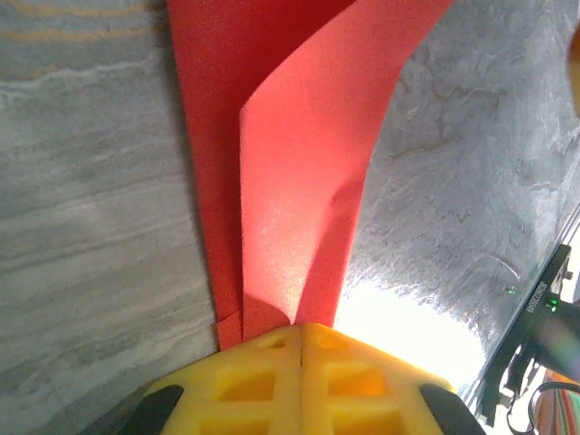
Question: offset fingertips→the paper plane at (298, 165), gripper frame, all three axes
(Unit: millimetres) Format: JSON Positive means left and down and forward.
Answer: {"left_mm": 0, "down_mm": -46, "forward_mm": 3}

